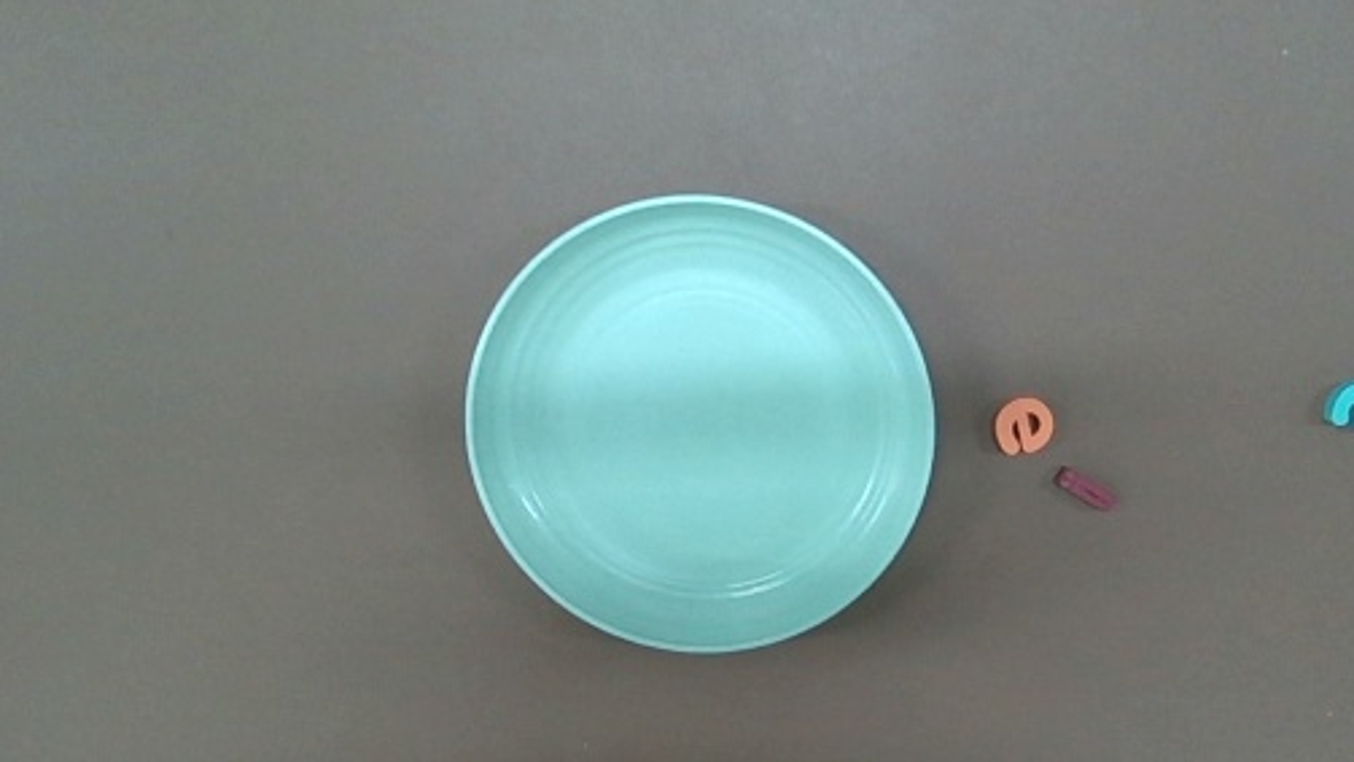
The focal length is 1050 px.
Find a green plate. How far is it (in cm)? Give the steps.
Pixel: (701, 421)
Edges: (467, 424), (932, 424)
Size in the image = 932 - 467 = 465 px
Physical size ≈ 19.6 cm
Distance = focal length × physical size / size in the image = 1050 × 19.6 / 465 = 44.3 cm
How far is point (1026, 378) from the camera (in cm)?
45.8
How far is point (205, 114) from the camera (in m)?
0.43
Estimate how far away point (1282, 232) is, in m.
0.44
